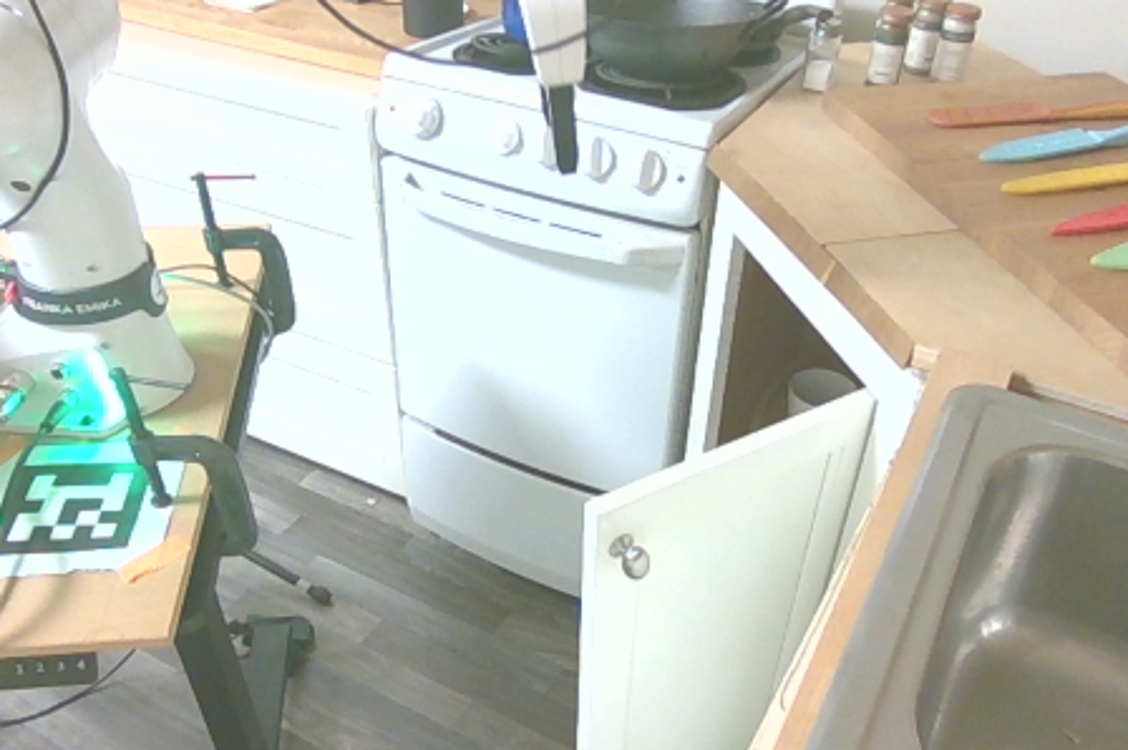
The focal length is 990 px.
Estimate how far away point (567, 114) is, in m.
0.84
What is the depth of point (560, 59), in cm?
76.4
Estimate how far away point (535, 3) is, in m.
0.74
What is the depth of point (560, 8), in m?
0.74
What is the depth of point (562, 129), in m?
0.85
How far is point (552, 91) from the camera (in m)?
0.82
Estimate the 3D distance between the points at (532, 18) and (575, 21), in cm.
3.2
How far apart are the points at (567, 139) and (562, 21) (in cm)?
12.5
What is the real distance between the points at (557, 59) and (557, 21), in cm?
2.8
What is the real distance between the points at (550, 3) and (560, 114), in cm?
11.1
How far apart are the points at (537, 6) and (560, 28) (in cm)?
2.3
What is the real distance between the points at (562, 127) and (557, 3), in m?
0.12
